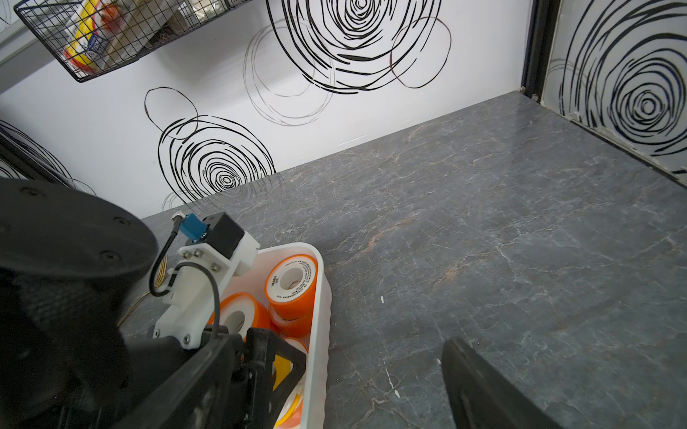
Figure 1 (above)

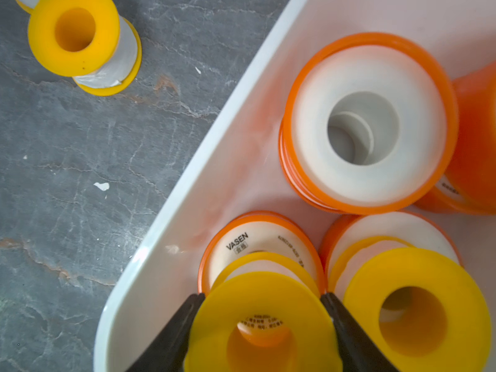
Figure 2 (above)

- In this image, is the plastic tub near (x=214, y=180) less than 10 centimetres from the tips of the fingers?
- Yes
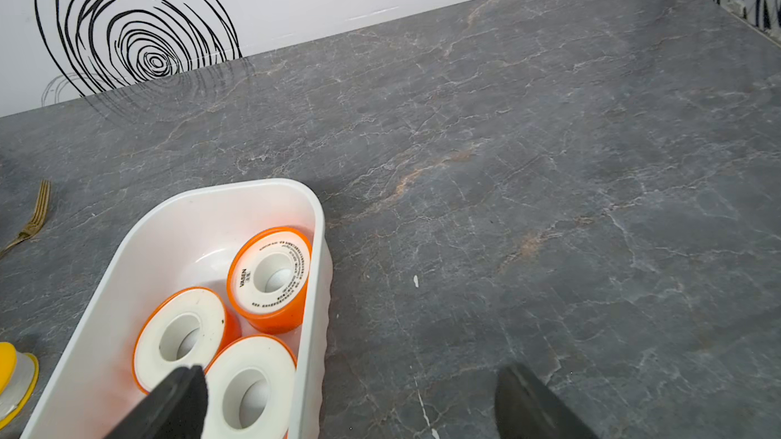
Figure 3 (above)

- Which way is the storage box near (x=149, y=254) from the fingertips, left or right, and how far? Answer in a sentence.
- In the left-right direction, the storage box near (x=149, y=254) is displaced from the claw by 16.2 centimetres left.
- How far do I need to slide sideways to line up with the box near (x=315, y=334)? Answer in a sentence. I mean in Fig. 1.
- For the fingers to line up with the box near (x=315, y=334), the hand should shift 2.0 centimetres left.
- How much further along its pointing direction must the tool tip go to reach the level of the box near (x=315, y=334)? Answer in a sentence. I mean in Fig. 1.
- The gripper's remaining advance to be level with the box near (x=315, y=334) is 8.5 centimetres.
